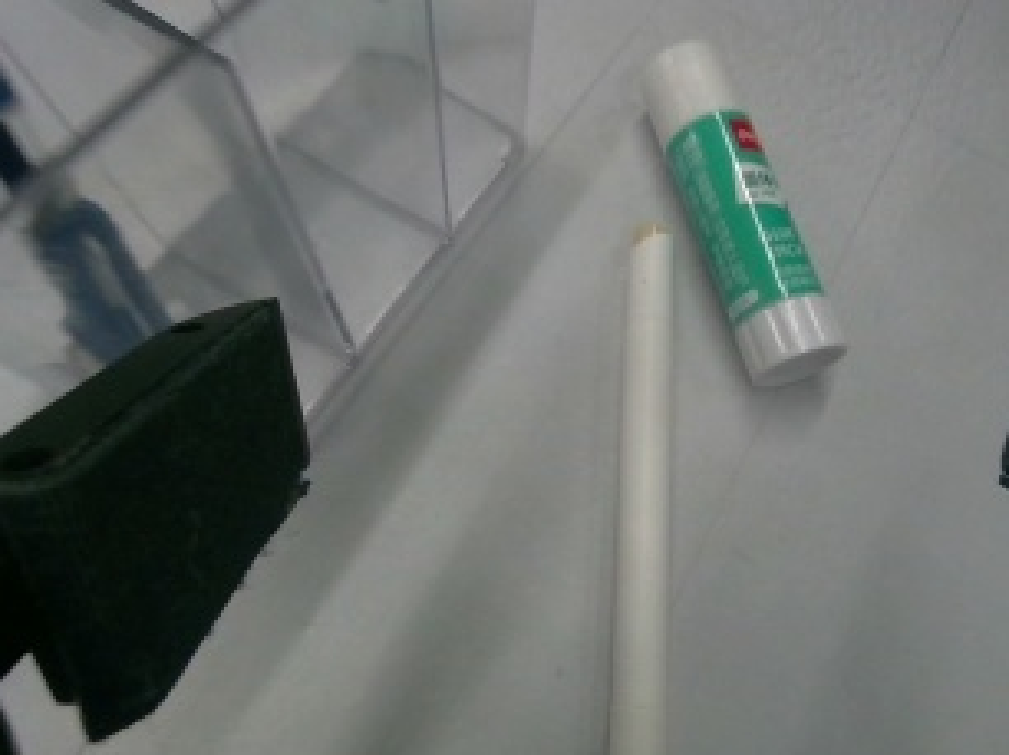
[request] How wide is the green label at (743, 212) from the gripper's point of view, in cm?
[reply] 2.3 centimetres
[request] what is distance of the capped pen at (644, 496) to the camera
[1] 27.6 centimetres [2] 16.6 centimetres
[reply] 2
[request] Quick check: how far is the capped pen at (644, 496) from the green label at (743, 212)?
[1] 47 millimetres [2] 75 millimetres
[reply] 2
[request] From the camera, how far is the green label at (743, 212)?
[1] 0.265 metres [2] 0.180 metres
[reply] 2
